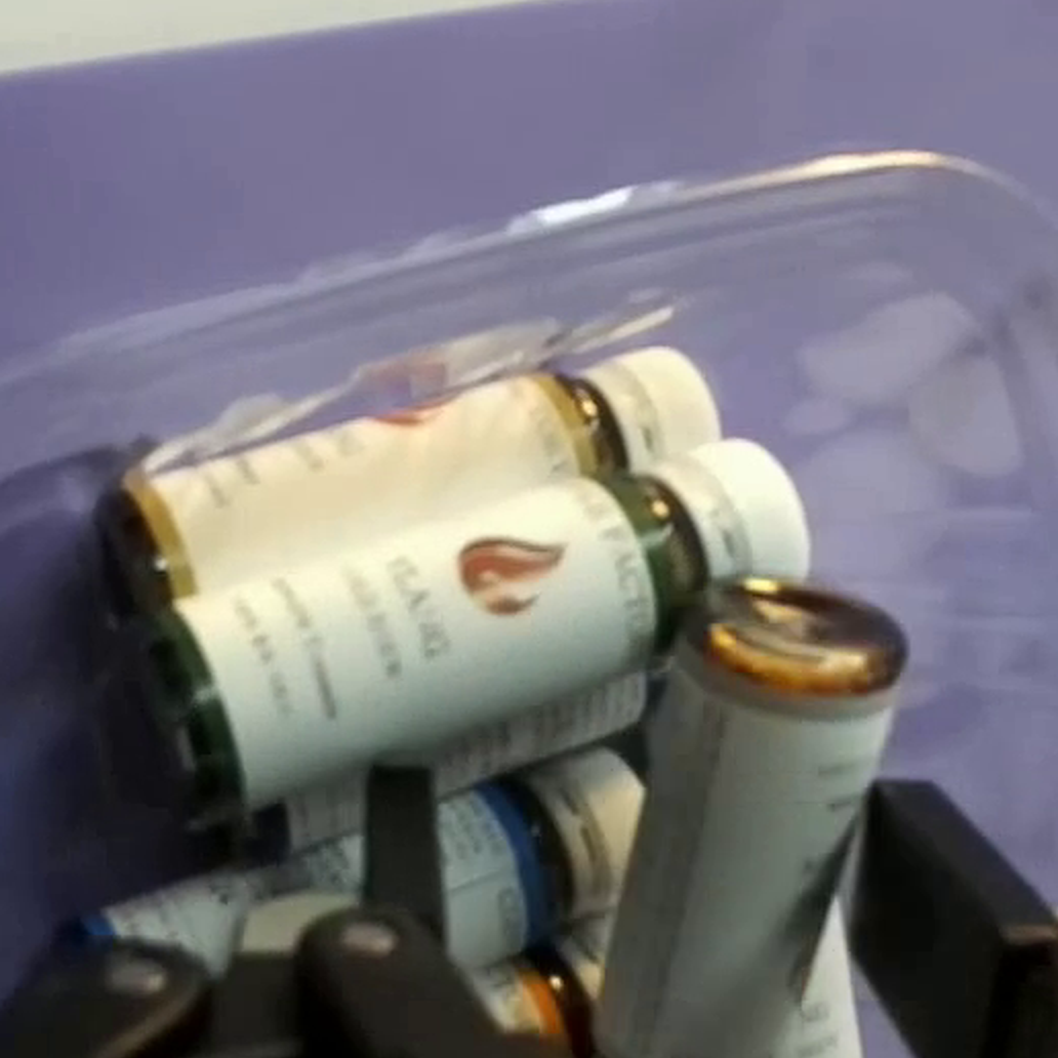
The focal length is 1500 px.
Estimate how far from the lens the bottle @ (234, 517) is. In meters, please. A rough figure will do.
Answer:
0.17 m.
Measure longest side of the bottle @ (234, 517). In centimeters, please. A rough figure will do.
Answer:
8 cm.
